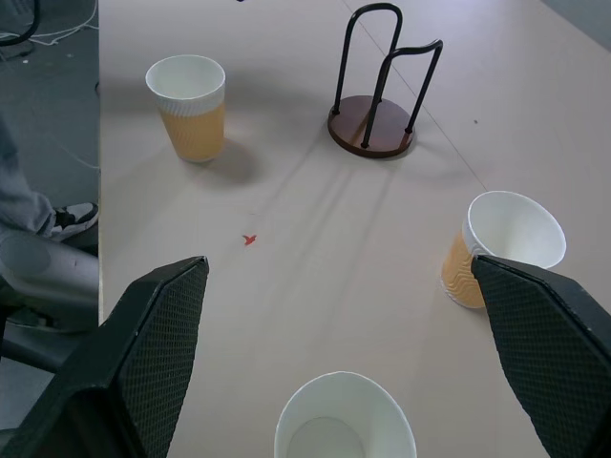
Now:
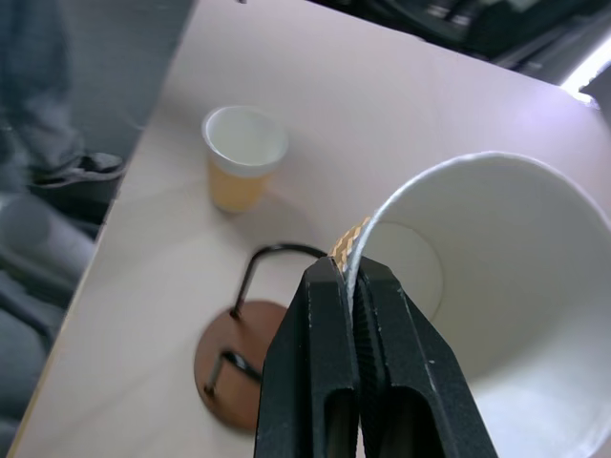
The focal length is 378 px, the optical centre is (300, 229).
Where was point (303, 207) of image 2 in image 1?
[266, 135]
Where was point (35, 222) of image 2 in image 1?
[34, 252]
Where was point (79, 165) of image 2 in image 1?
[55, 223]
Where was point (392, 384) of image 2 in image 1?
on the gripper
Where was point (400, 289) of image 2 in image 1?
on the gripper
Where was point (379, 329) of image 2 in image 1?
on the gripper
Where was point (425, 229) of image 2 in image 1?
out of view
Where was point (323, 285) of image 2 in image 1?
on the gripper
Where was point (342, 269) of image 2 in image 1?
on the gripper
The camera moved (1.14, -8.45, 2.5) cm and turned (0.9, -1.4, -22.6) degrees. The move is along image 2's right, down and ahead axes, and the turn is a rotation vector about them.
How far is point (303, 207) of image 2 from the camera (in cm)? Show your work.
Same point in image 1: (266, 135)
Lens distortion: small
With the camera's turn undone = (266, 135) rotated by (-0.9, 1.4, 22.6) degrees = (313, 137)
Parallax in y = 137 - 207 = -70 px
Pixels from centre = 137 - 229 = -92 px
Depth = (focal length × move down - pixels from centre × move ahead) / parallax = (378 × (-8.45) - (-92) × 2.5) / (-70) = (-3194.1 - (-230)) / (-70) = -2964.1 / (-70) = 42.3 cm
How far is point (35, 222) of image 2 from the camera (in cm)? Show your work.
Same point in image 1: (34, 252)
Lens distortion: small
With the camera's turn undone = (34, 252) rotated by (-0.9, 1.4, 22.6) degrees = (58, 157)
Parallax in y = 157 - 222 = -65 px
Pixels from centre = 157 - 229 = -72 px
Depth = (focal length × move down - pixels from centre × move ahead) / parallax = (378 × (-8.45) - (-72) × 2.5) / (-65) = (-3194.1 - (-180)) / (-65) = -3014.1 / (-65) = 46.4 cm
